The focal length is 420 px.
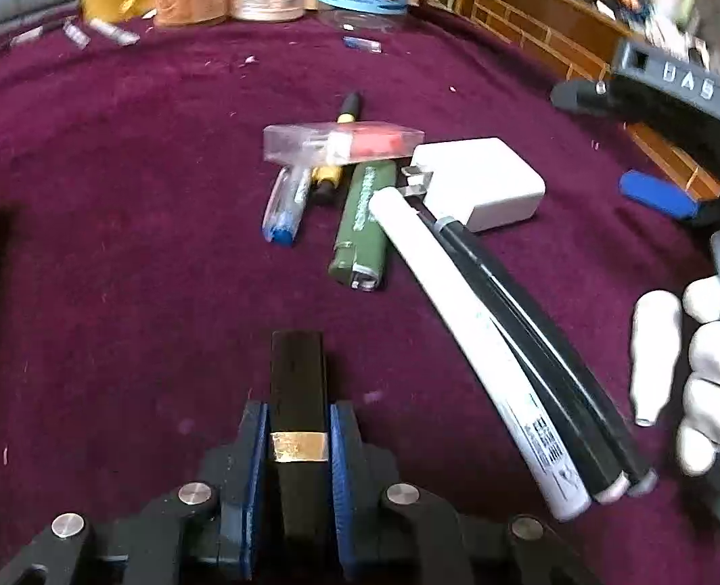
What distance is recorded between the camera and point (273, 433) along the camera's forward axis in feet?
0.350

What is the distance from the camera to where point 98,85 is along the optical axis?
24.2cm

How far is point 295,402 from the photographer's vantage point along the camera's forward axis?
115 millimetres

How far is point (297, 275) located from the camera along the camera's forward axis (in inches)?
6.38

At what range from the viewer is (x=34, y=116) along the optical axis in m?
0.209

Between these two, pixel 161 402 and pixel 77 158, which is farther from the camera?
pixel 77 158

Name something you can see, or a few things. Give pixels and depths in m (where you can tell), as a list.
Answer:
- blue pen (285, 205): 0.175 m
- purple cloth (89, 259): 0.147 m
- white marker (475, 354): 0.143 m
- green lighter (360, 228): 0.169 m
- clear case (343, 144)
- white charger (485, 181): 0.185 m

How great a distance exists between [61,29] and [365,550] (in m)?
0.587

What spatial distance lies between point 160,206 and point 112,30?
321 mm

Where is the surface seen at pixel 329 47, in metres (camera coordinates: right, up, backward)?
(-0.020, 0.219, -0.324)

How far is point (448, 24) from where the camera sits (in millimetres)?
383

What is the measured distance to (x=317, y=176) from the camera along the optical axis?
19.3cm

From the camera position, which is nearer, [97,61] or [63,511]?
[63,511]

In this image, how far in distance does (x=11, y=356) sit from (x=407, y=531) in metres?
0.148

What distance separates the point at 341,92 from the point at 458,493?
25.5 centimetres

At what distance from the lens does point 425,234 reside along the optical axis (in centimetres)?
16.3

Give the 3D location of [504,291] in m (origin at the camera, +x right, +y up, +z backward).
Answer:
(0.059, 0.001, -0.161)

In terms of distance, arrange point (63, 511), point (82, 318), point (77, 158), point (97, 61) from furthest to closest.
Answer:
1. point (97, 61)
2. point (77, 158)
3. point (82, 318)
4. point (63, 511)
